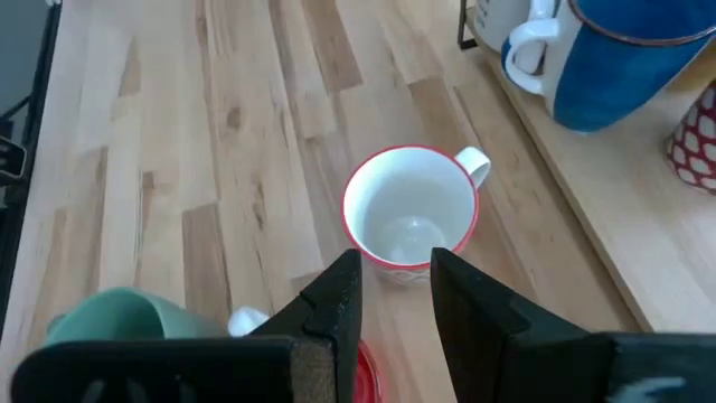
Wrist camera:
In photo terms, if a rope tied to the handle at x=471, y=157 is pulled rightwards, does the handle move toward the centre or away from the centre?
away from the centre
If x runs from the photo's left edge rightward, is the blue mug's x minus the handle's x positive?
yes
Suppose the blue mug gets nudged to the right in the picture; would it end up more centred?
no
